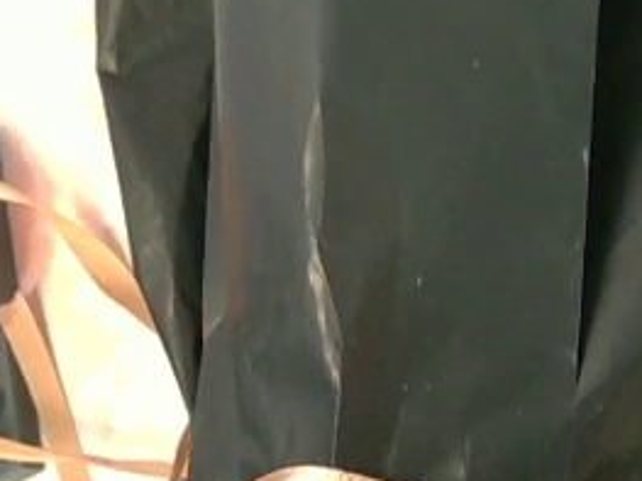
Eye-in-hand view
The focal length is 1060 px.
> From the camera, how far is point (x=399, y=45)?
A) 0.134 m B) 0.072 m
A
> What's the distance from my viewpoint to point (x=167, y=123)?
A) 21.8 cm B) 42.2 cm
A
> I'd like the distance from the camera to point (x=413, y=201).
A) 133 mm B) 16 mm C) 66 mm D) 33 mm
A
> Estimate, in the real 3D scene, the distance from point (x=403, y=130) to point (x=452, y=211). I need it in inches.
0.5 in
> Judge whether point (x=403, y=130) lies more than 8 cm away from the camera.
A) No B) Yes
B
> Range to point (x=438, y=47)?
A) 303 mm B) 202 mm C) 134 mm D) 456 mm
C
